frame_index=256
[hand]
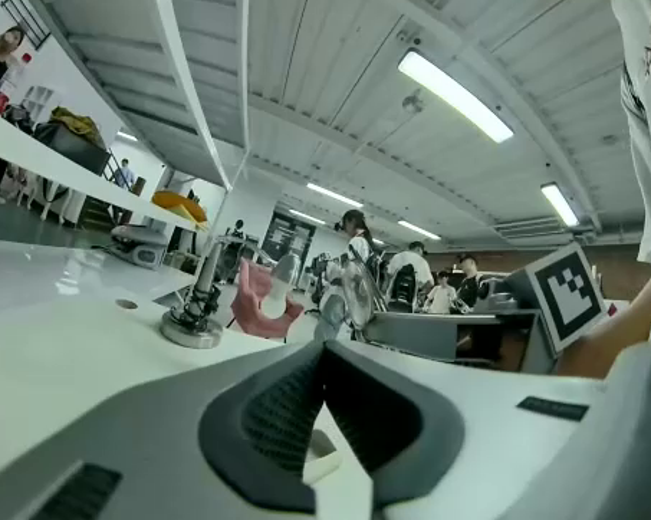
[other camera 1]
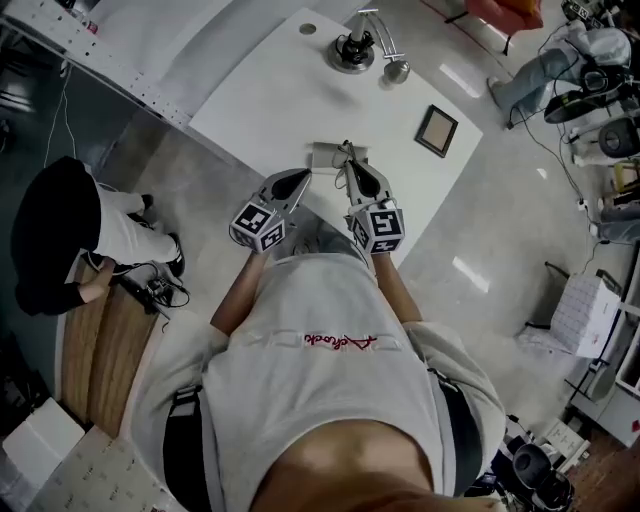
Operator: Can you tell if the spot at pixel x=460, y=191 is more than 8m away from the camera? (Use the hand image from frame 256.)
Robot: no
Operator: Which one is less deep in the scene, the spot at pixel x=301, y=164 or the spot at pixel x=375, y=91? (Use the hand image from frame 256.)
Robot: Looks like the spot at pixel x=375, y=91.
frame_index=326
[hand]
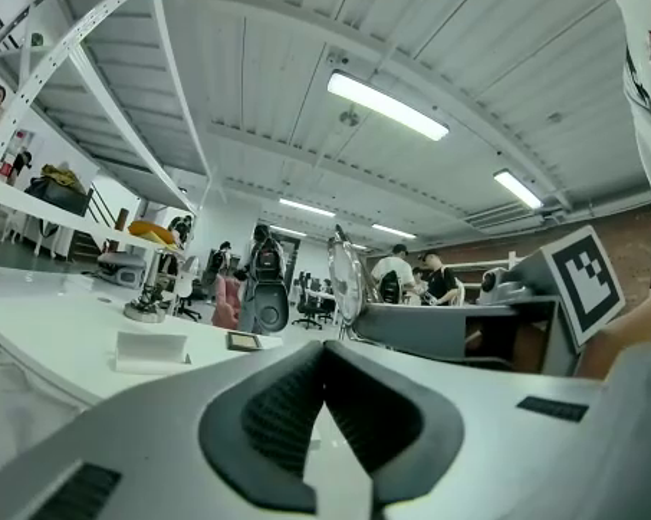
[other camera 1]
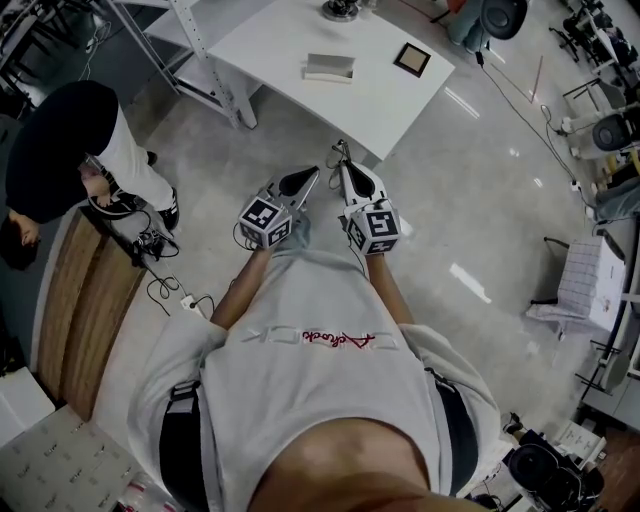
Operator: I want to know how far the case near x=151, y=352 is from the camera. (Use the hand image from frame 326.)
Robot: Roughly 0.39m from the viewpoint.
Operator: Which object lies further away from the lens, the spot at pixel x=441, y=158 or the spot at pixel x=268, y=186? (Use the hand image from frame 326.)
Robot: The spot at pixel x=268, y=186, it's more distant.
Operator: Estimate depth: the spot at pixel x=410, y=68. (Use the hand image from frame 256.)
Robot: I'd say 1.13m.
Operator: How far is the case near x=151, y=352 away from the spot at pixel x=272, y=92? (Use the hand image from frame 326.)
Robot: Close to 2.58m.
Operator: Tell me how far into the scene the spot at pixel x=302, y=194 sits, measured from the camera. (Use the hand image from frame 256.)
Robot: Around 4.31m.
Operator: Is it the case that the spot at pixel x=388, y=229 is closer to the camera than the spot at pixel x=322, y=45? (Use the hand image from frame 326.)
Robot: no
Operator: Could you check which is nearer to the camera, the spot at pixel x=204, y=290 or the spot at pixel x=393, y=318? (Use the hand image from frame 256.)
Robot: Looks like the spot at pixel x=393, y=318.
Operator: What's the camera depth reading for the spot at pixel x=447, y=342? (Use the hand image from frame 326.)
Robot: Roughly 0.12m.
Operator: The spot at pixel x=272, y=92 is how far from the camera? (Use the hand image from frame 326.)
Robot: 1.93m.
